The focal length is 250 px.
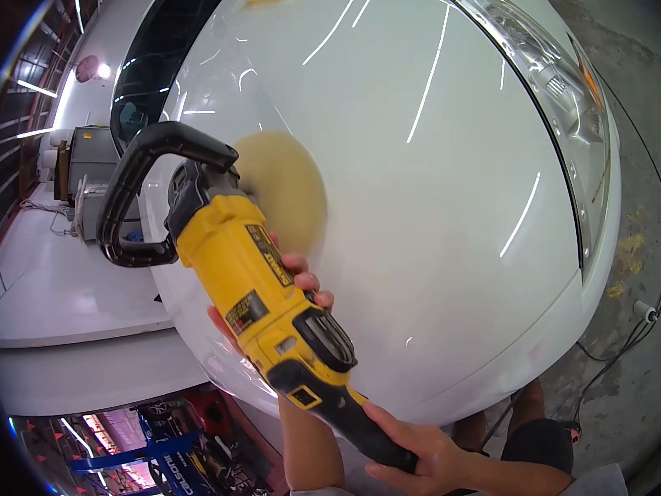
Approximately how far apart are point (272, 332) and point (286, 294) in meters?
0.033

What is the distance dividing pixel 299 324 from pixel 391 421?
0.408 feet

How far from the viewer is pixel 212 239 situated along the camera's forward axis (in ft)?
0.670

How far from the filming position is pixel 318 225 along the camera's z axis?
33.4 centimetres

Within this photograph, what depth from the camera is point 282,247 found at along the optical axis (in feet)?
1.144

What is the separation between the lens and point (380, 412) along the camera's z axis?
192mm

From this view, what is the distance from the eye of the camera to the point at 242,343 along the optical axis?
20.2cm

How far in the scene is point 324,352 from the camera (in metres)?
0.189

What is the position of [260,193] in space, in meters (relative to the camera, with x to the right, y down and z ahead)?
(-0.099, -0.075, 0.340)

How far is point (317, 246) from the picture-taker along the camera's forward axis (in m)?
0.348

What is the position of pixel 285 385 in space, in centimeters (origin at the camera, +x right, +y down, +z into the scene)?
(-3.9, 10.9, 18.0)

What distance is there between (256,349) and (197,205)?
0.134m

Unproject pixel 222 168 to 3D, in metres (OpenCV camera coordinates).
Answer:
(-0.115, -0.082, 0.241)

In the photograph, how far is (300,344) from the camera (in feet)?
0.616

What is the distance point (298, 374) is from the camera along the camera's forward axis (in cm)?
17.7
